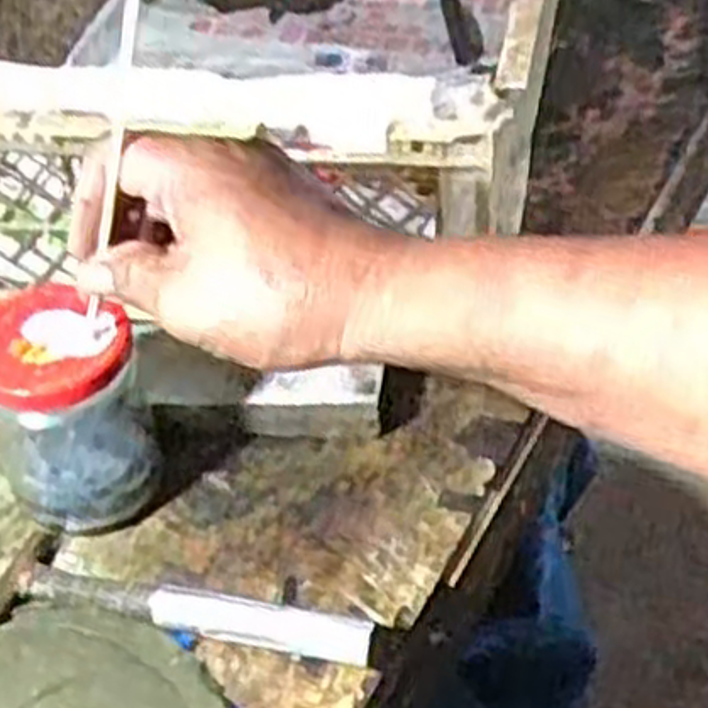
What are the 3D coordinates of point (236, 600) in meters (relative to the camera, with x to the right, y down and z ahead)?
(-0.047, 0.098, 0.499)

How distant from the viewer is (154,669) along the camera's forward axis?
49.1cm

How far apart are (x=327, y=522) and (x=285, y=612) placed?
0.065 metres

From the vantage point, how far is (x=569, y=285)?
0.403 meters

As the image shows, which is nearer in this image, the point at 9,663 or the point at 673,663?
the point at 9,663

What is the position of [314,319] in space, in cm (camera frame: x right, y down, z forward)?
(-1.3, -1.2, 42.3)

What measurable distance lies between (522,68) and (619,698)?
63.8 centimetres

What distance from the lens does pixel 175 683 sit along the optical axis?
19.16 inches

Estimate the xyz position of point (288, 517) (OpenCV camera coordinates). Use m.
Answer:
(-0.029, 0.072, 0.554)

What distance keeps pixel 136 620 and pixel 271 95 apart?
241 millimetres

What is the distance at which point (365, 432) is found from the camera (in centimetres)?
57.5

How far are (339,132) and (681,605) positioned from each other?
0.733 meters

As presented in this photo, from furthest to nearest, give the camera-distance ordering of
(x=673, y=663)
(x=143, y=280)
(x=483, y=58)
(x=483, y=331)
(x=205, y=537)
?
(x=673, y=663) > (x=483, y=58) > (x=205, y=537) > (x=143, y=280) > (x=483, y=331)

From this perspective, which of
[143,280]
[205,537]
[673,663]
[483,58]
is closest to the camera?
[143,280]

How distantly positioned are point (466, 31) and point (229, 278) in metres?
0.442

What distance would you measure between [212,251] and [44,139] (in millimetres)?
173

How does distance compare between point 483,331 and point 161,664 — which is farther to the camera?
point 161,664

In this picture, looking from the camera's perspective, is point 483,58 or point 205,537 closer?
point 205,537

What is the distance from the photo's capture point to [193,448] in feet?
1.904

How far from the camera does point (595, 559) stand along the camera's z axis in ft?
3.774

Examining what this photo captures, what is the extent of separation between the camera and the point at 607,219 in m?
0.690

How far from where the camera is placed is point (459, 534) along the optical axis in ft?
1.765

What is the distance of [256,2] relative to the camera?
888 millimetres
